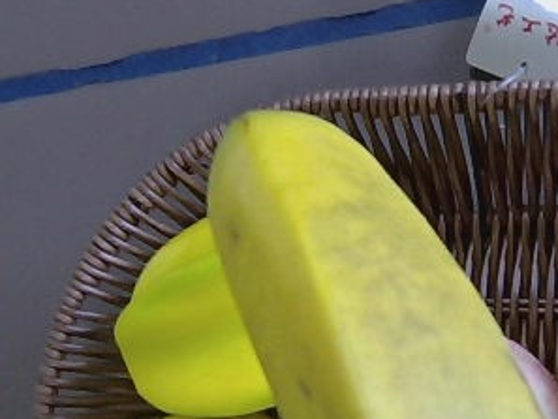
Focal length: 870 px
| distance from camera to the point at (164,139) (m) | 0.356 |
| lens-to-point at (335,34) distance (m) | 0.333 |
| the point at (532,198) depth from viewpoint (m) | 0.281 |
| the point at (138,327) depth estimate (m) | 0.277 |
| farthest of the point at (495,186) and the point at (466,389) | point at (495,186) |
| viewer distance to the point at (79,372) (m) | 0.316 |
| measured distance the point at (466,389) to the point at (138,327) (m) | 0.161 |
